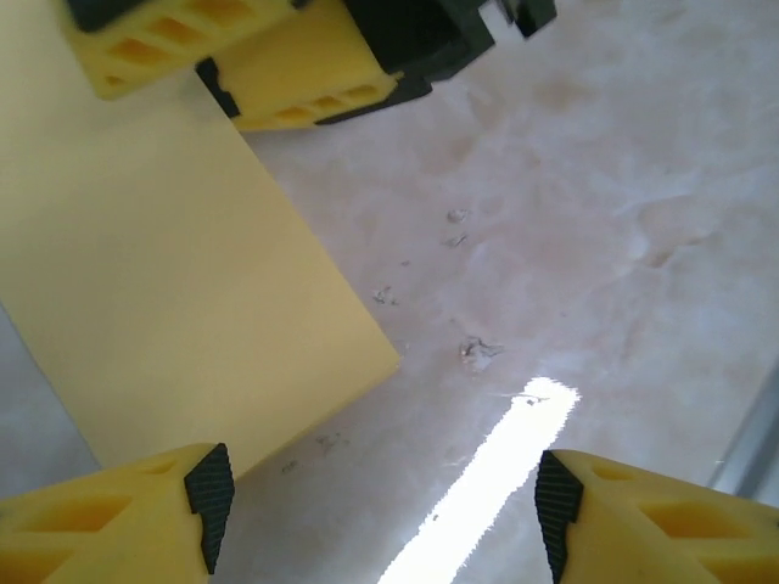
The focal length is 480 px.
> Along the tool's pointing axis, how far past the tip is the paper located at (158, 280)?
3 inches
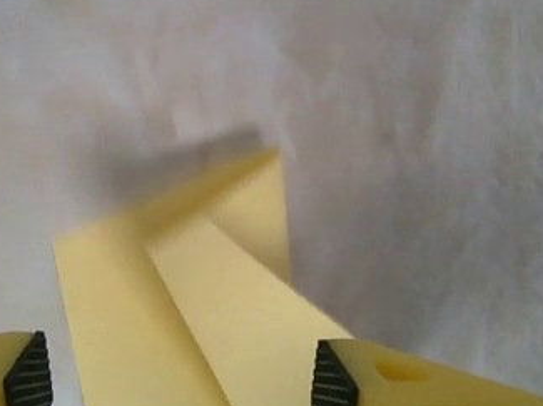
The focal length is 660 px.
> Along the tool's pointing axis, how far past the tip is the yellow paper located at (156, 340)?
3 inches
